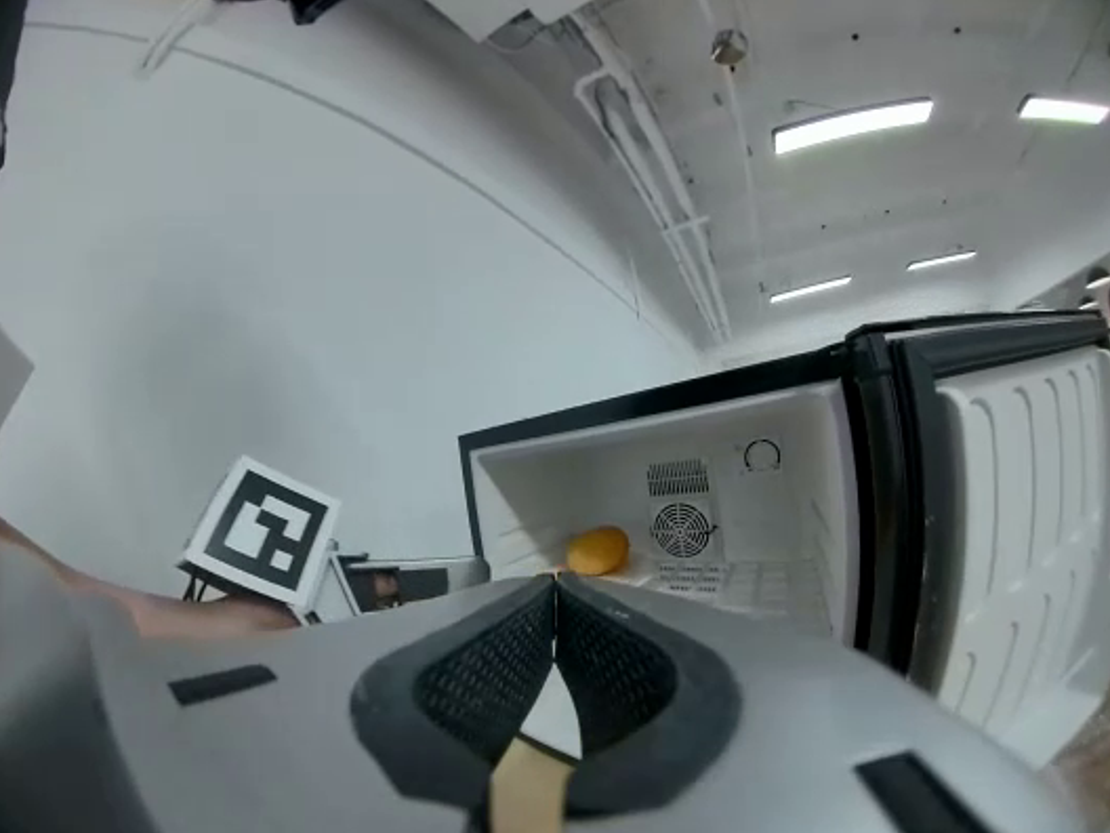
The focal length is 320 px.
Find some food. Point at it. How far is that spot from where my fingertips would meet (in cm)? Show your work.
Where the fingertips would meet: pixel (541, 562), depth ≈ 10.7 cm
Food: pixel (598, 550), depth ≈ 38.5 cm
Forward = object depth - fingertip depth = 38.5 - 10.7 = 27.8 cm
Right of the fingertips ≈ 5.4 cm
Down from the fingertips ≈ 12.1 cm
Straight-line distance = sqrt(forward^2 + right^2 + down^2) = sqrt(27.8^2 + 5.4^2 + 12.1^2) = 30.8 cm
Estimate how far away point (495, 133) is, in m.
1.024
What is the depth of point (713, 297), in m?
3.216
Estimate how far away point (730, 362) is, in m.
4.260
